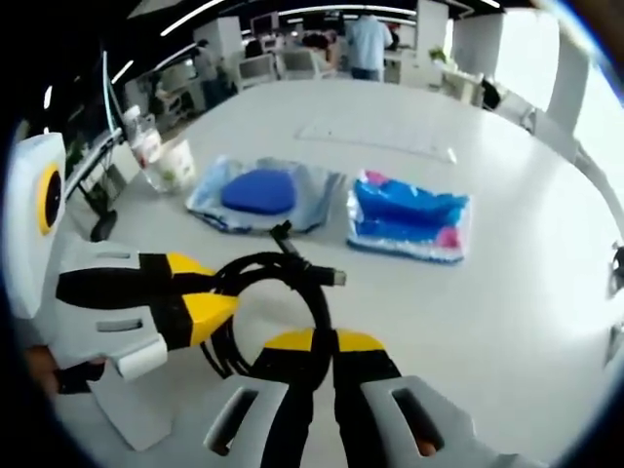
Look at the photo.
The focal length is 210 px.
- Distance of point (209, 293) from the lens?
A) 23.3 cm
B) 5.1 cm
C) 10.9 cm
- C
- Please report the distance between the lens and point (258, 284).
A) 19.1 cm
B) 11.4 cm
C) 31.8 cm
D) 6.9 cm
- A
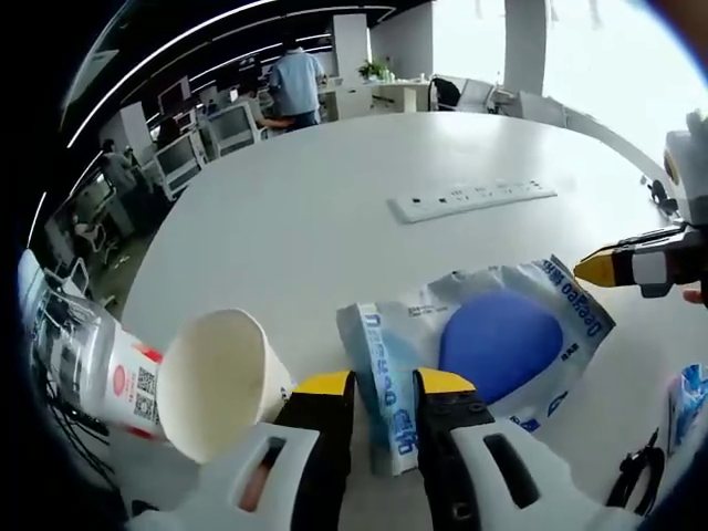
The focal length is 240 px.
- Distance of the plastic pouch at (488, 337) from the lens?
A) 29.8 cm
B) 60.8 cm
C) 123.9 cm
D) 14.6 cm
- D
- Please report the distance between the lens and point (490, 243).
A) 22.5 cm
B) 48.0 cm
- A
